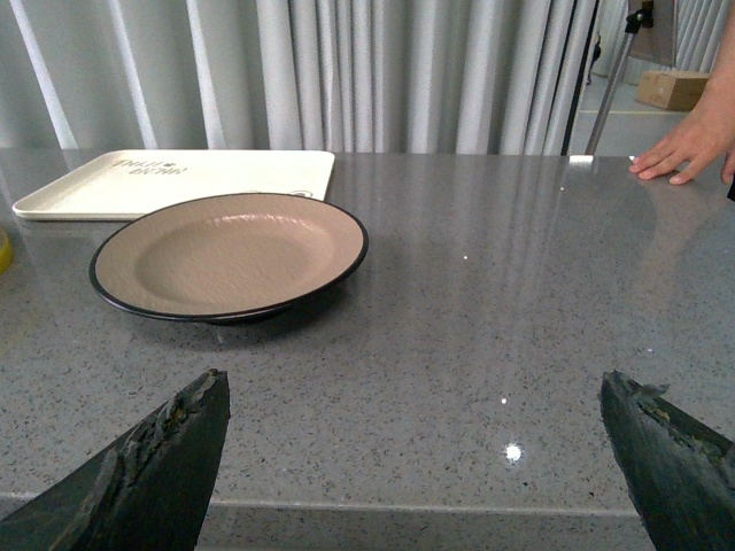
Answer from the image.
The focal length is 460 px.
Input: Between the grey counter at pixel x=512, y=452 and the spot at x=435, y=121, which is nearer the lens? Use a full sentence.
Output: Between the spot at x=435, y=121 and the grey counter at pixel x=512, y=452, the one more in the foreground is the grey counter at pixel x=512, y=452.
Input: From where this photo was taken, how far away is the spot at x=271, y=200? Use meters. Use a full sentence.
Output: The spot at x=271, y=200 lies at roughly 0.473 meters from the camera.
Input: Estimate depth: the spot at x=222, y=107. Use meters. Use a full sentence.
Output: Seen from the camera, the spot at x=222, y=107 lies at a depth of 0.760 meters.
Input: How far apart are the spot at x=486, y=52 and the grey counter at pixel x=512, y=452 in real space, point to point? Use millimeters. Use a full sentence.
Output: The distance of the spot at x=486, y=52 from the grey counter at pixel x=512, y=452 is about 666 millimeters.
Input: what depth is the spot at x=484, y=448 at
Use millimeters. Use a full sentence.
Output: The z-distance from the camera to the spot at x=484, y=448 is 263 millimeters.
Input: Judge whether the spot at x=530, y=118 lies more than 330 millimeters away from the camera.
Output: Yes.
